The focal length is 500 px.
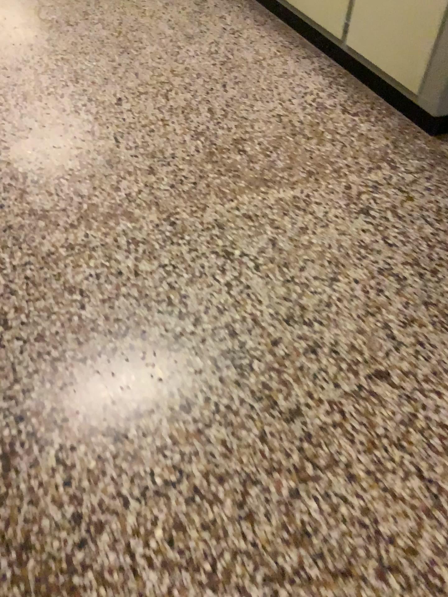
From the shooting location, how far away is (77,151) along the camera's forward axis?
2.14m

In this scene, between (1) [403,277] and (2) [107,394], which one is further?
(1) [403,277]

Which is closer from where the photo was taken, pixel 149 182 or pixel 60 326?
pixel 60 326

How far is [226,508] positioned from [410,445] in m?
0.50

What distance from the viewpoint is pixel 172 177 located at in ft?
6.66

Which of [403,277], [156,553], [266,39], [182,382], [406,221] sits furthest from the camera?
[266,39]

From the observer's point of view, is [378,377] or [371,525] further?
[378,377]

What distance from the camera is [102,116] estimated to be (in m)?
2.35

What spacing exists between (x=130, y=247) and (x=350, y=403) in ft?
2.92

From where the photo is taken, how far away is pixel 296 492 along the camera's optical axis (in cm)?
118

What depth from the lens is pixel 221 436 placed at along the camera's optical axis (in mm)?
1265

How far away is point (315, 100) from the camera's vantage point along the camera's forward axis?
8.36ft

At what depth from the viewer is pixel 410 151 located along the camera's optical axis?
2.24m

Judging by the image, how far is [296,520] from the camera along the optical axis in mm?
1135

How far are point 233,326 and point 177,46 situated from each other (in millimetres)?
2129

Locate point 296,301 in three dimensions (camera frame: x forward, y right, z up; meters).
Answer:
(1.59, 0.23, -0.03)

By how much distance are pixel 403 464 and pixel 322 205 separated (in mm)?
1042

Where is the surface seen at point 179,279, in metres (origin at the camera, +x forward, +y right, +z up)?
(1.63, -0.14, 0.04)

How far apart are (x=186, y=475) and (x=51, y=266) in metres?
0.85

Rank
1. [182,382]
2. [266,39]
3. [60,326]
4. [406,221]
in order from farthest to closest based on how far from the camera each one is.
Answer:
[266,39] → [406,221] → [60,326] → [182,382]

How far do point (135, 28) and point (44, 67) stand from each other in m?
0.75

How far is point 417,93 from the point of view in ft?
7.37

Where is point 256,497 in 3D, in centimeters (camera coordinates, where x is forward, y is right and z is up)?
(117, 8, -48)
